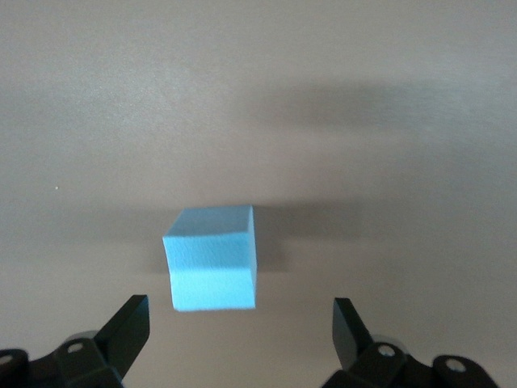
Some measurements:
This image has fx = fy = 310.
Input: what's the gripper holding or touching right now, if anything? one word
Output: Nothing
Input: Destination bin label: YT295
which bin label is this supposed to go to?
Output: It should go to the bin labelled YT295.
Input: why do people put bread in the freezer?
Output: Freezing bread keeps it from going stale or mouldy for much longer.
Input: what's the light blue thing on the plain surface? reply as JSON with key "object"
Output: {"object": "block"}
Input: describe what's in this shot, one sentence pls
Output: A light blue block sits on a plain greyish surface, with two black gripper fingers visible at the bottom corners.
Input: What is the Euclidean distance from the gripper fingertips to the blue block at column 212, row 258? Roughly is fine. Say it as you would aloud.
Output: six centimetres
